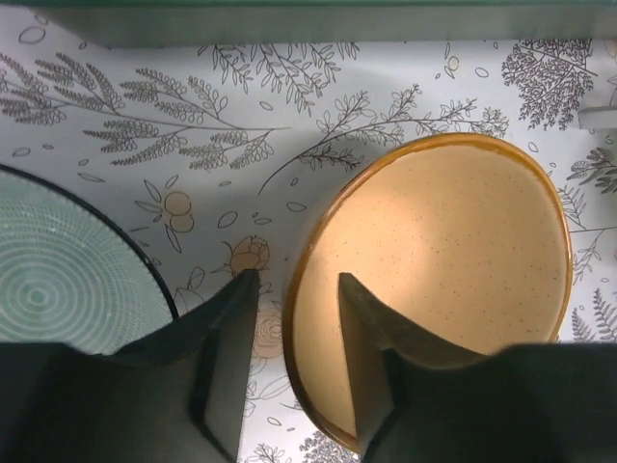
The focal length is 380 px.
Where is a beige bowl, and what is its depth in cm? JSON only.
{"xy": [450, 227], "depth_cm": 16.2}
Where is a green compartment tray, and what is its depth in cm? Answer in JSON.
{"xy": [112, 23], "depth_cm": 9.9}
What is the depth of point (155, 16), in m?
0.095
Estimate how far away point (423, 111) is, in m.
0.175
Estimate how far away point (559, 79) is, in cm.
19.1
